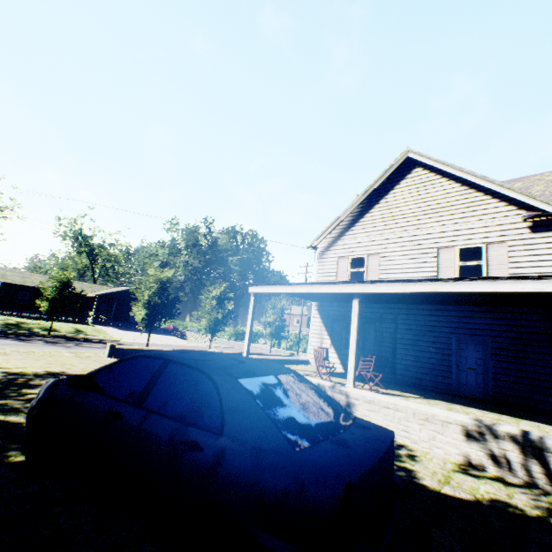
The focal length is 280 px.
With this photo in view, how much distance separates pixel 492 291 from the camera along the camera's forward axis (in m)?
6.93

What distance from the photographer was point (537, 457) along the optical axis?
4.77 m

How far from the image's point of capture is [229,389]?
2.48 metres

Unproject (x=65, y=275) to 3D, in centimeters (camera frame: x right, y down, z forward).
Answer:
(-2097, -6, 2811)

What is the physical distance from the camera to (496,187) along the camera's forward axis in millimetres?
11371

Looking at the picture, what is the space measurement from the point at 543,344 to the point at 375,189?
32.3 ft

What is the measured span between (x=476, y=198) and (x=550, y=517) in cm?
1165

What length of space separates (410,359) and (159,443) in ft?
40.3

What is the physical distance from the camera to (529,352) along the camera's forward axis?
9923 millimetres

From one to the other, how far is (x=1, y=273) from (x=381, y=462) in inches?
2079

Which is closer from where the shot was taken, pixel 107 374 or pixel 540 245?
pixel 107 374

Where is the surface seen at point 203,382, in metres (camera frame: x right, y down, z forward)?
(-0.68, 1.00, 2.64)

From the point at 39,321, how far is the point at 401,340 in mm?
39265

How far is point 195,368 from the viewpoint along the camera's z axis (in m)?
2.78

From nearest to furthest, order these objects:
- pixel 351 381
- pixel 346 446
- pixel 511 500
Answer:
pixel 346 446
pixel 511 500
pixel 351 381

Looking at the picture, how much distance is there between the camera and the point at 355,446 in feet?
7.44

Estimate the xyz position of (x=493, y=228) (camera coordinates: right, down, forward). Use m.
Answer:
(8.79, -1.92, 11.48)

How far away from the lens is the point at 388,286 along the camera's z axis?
28.3 feet

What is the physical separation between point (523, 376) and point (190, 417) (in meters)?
12.2

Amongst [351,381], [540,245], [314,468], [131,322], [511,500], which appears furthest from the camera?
[131,322]

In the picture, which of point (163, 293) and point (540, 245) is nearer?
point (540, 245)

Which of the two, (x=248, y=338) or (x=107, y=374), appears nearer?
(x=107, y=374)

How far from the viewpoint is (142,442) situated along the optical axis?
8.29 feet
